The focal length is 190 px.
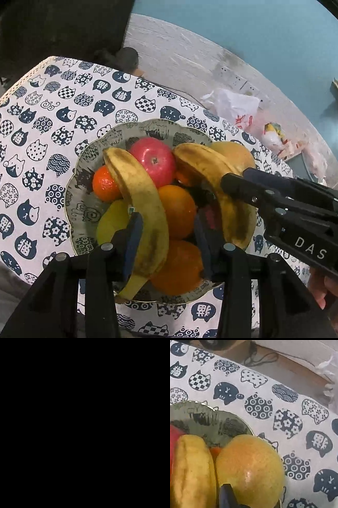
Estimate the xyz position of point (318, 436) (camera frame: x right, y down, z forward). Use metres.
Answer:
(0.089, 0.015, 0.249)

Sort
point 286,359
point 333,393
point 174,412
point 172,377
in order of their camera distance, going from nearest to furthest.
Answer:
point 174,412 < point 172,377 < point 333,393 < point 286,359

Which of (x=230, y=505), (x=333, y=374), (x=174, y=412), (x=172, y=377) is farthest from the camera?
(x=333, y=374)

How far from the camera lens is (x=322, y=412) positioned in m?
0.266

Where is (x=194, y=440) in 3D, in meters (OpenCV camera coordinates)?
(-0.050, 0.014, 0.155)

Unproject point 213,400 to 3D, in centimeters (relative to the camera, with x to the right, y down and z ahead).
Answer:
(-6.0, -3.6, 28.2)

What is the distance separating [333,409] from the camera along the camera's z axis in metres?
0.674

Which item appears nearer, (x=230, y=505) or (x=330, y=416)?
(x=230, y=505)

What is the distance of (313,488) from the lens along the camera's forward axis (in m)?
0.211

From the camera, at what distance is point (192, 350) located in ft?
1.026

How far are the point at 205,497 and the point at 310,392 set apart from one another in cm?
76.4

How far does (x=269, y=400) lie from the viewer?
269mm

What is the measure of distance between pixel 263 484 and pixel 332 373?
0.582 meters

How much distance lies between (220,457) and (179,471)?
0.039 metres

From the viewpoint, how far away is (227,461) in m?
0.144

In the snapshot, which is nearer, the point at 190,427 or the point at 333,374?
the point at 190,427

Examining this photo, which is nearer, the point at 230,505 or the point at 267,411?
the point at 230,505

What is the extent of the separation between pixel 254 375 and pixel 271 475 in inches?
7.28

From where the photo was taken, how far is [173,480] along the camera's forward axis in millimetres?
117

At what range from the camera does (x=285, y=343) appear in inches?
31.12

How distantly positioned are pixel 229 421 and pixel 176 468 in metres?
0.145

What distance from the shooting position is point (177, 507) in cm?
10.1

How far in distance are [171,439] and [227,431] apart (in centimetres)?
8.7
